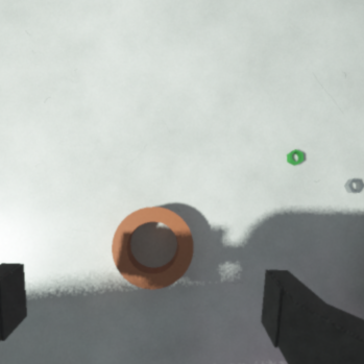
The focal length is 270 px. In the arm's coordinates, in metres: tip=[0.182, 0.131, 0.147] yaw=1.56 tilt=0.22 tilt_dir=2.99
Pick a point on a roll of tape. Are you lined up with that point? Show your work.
Roll of tape: at (145, 272)
Going straight down, the gripper lands at: (151, 260)
Error right in the image ≈ -0.003 m
Error up in the image ≈ -0.004 m
Image right, in the arm's axes = (cos(yaw), sin(yaw)) = (cos(1.56), sin(1.56)) = (0.011, 1.000)
Image up, in the arm's axes = (-sin(yaw), cos(yaw)) = (-1.000, 0.011)
Move = error right * image right + error up * image up = -0.003 * (0.011, 1.000) + (-0.004) * (-1.000, 0.011) = (0.004, -0.003) m
Target = tip + move = (0.182, 0.131) + (0.004, -0.003) = (0.186, 0.128) m
Length of the move = sqrt(0.004^2 + (-0.003)^2) = 0.005 m
Lined up (within 0.02 m)? 0.005 < 0.02, so yes
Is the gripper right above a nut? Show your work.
Nut: at (297, 154)
Going straight down, the gripper lands at: (151, 260)
Error right in the image ≈ 0.100 m
Error up in the image ≈ 0.077 m
Image right, in the arm's axes = (cos(yaw), sin(yaw)) = (cos(1.56), sin(1.56)) = (0.011, 1.000)
Image up, in the arm's axes = (-sin(yaw), cos(yaw)) = (-1.000, 0.011)
Move = error right * image right + error up * image up = 0.100 * (0.011, 1.000) + 0.077 * (-1.000, 0.011) = (-0.076, 0.101) m
Target = tip + move = (0.182, 0.131) + (-0.076, 0.101) = (0.106, 0.232) m
Length of the move = sqrt((-0.076)^2 + 0.101^2) = 0.126 m
Lined up (within 0.02 m)? 0.126 >= 0.02, so no
